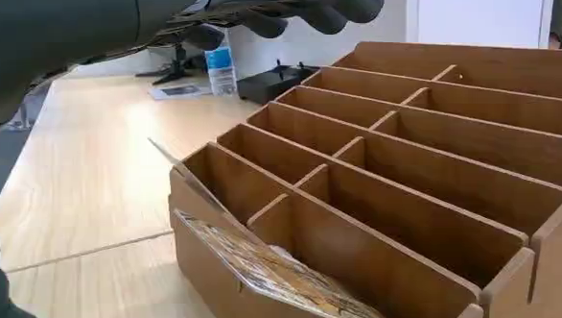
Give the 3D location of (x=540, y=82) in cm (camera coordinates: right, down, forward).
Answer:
(13.1, -3.9, 20.5)

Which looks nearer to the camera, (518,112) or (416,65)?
(518,112)

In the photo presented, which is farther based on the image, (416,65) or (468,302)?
(416,65)

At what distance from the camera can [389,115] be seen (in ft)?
0.723

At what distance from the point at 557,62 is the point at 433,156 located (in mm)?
83

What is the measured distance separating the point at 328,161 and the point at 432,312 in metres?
0.088

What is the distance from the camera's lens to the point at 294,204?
19.6cm

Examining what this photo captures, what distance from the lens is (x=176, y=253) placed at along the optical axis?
0.288 m

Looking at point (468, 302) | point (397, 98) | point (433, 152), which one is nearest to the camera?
point (468, 302)

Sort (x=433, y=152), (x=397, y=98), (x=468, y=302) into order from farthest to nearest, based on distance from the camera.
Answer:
(x=397, y=98)
(x=433, y=152)
(x=468, y=302)

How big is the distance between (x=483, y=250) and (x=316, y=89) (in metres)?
0.165

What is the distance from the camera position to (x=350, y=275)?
17.3 centimetres

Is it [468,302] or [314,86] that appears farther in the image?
[314,86]

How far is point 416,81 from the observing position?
23.5cm

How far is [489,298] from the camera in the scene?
0.399 ft

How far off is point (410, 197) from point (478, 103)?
76 millimetres

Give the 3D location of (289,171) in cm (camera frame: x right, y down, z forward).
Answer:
(0.5, 0.7, 24.4)

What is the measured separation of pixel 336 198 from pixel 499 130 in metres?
0.079

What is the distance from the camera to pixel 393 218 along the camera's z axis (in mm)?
177

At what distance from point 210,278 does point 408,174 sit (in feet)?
0.409

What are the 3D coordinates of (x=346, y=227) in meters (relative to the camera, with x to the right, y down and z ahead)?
(0.026, 0.027, 0.168)

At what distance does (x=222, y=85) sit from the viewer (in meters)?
1.024

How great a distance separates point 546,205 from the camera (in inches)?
5.77
